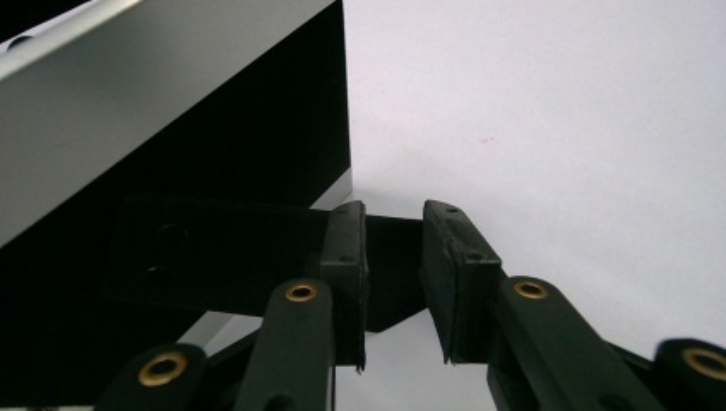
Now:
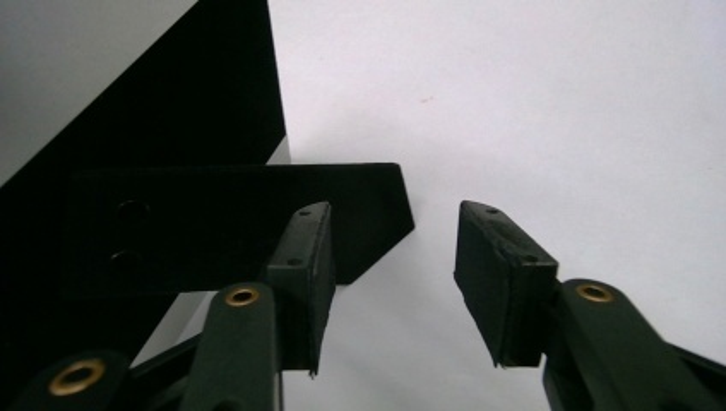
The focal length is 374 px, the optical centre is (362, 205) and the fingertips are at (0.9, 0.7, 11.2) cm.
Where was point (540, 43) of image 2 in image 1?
[614, 87]
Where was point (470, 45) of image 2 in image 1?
[537, 85]
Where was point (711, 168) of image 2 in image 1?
out of view
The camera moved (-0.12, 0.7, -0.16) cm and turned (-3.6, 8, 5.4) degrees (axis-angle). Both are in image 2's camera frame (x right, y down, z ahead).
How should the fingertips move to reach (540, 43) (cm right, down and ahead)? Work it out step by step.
Match in image 1: (614, 87)
Lens distortion: small
Corrected for the turn = (614, 87) rotated by (3.6, -8, -5.4) degrees = (537, 51)
Shift in y = 51 - 43 = 8 px, too small to triangulate
Depth ≈ 26.3 cm
Right of the camera = (x - centre x) * depth / focal length = (540 - 362) * 26.3 / 374 = 12.5 cm
Down from the camera = (y - centre y) * depth / focal length = (43 - 205) * 26.3 / 374 = -11.4 cm
From the fingertips = (right, down, depth) - fingertips = (12.5, -11.4, 26.3) - (0.9, 0.7, 11.2) = (11.6, -12.1, 15.1) cm
Is that point where the fingertips would close? no
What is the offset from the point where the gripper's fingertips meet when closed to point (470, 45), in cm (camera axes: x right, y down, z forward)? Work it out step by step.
Match in image 1: (537, 85)
Lens distortion: small
Corrected for the turn = (537, 85) rotated by (3.6, -8, -5.4) degrees = (468, 52)
Shift in y = 52 - 45 = 7 px, too small to triangulate
Depth ≈ 27.2 cm
Right of the camera = (x - centre x) * depth / focal length = (470 - 362) * 27.2 / 374 = 7.9 cm
Down from the camera = (y - centre y) * depth / focal length = (45 - 205) * 27.2 / 374 = -11.6 cm
From the fingertips = (right, down, depth) - fingertips = (7.9, -11.6, 27.2) - (0.9, 0.7, 11.2) = (7.0, -12.3, 16.0) cm
Is that point where the fingertips would close? no
